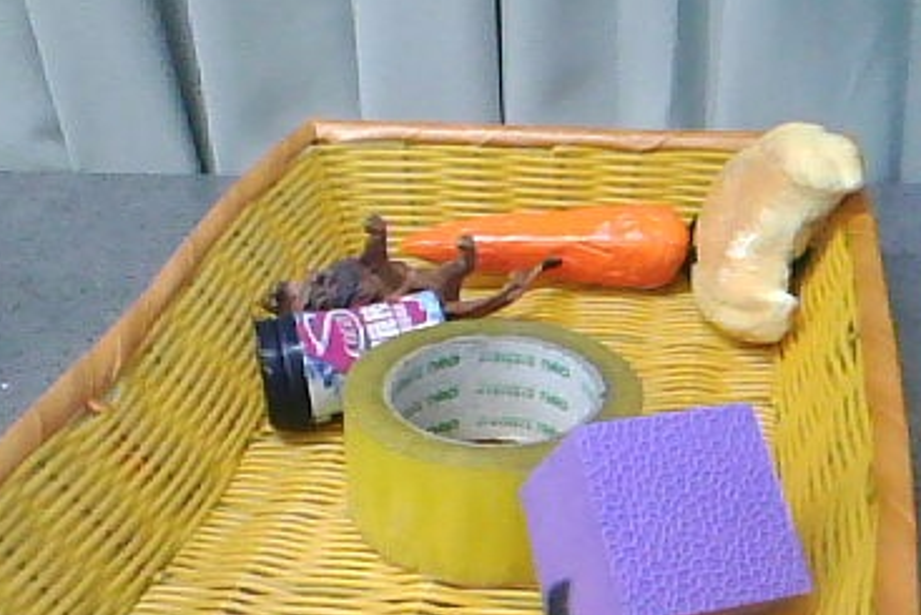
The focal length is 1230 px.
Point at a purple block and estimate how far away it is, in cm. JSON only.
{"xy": [671, 525], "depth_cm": 35.4}
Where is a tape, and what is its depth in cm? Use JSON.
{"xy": [460, 445], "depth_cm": 41.9}
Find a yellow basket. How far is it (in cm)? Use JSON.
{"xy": [48, 505], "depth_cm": 41.4}
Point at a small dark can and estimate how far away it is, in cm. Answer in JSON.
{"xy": [335, 352], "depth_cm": 50.0}
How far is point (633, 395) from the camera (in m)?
0.447
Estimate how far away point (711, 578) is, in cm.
35.1
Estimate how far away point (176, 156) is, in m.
0.790
